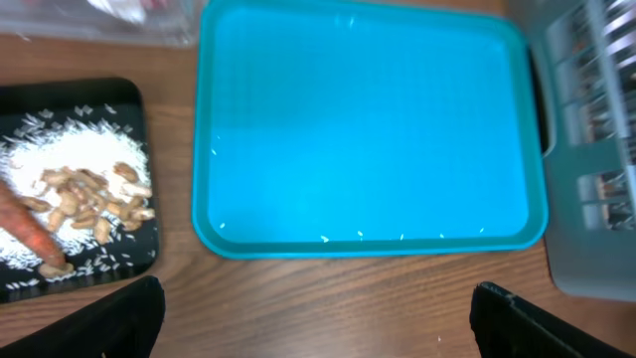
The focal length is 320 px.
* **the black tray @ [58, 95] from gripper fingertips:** 34 cm
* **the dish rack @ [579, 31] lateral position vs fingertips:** 30 cm right
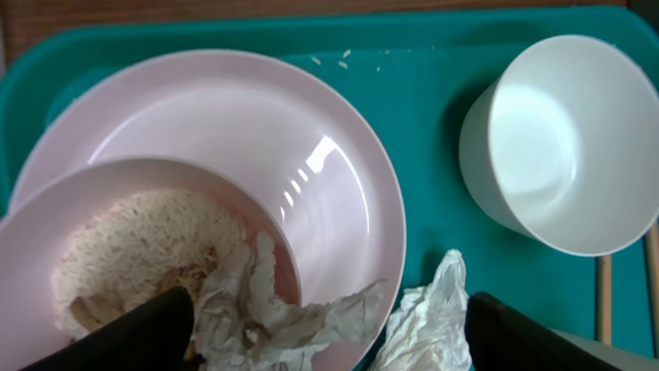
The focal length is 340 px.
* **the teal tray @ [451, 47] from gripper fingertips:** 19 cm
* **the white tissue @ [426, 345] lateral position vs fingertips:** 5 cm right
